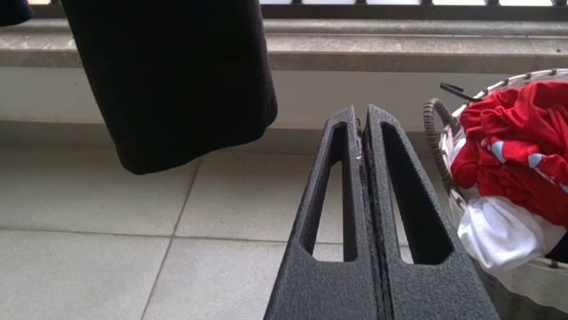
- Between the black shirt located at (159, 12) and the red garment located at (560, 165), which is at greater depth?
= red garment
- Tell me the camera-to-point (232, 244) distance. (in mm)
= 912
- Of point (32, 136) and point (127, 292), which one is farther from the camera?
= point (32, 136)
